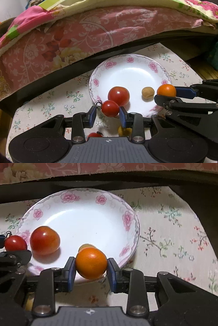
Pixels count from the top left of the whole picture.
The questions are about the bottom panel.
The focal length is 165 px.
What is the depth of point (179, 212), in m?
0.278
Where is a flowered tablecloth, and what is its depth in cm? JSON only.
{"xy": [171, 229], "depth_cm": 25.4}
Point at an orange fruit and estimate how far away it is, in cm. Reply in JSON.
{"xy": [91, 263], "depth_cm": 13.2}
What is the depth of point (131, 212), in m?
0.244
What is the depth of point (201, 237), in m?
0.233
